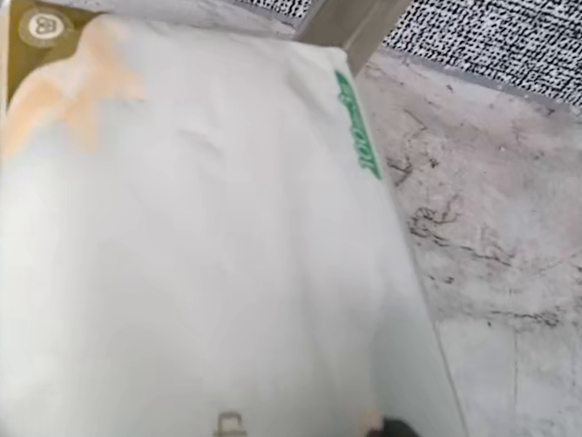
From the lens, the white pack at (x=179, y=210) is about 105mm away.
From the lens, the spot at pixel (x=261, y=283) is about 106mm away.
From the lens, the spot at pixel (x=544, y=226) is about 313mm away.
